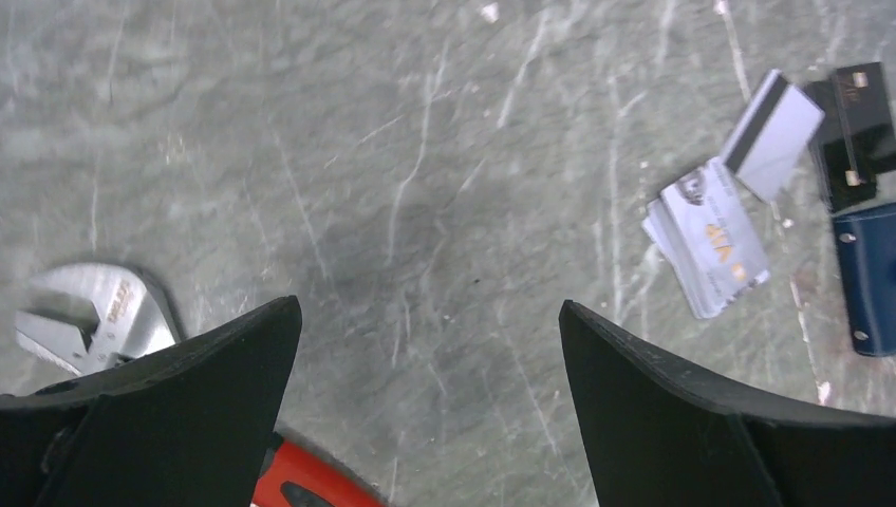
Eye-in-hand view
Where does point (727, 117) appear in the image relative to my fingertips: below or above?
Above.
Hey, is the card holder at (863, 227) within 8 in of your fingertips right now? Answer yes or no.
No.
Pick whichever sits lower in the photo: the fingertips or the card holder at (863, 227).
The fingertips.
